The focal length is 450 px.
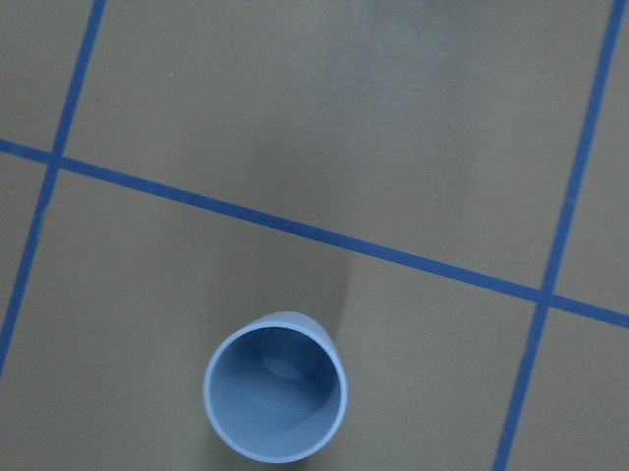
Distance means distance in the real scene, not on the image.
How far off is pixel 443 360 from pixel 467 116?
193mm

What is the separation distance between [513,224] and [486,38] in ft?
0.485

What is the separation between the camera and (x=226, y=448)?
36.0 centimetres

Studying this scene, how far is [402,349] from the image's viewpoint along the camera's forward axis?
14.05 inches

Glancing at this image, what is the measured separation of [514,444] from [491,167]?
0.716 feet

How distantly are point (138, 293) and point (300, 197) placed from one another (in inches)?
5.91

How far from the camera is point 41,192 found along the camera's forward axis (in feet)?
1.188

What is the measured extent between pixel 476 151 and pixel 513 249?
82 millimetres

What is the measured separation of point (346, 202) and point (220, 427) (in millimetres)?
187

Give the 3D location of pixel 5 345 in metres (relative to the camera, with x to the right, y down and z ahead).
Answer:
(-0.248, 0.090, 0.362)

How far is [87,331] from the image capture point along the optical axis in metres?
0.361

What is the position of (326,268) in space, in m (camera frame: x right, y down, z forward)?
(0.010, 0.027, 0.358)

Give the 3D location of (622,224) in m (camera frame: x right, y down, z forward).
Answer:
(0.241, -0.008, 0.353)

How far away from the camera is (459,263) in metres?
0.356

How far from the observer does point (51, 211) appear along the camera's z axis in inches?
14.25

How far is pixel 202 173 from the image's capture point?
360 mm

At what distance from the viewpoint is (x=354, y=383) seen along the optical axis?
1.174 ft

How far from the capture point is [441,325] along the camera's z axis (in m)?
0.356
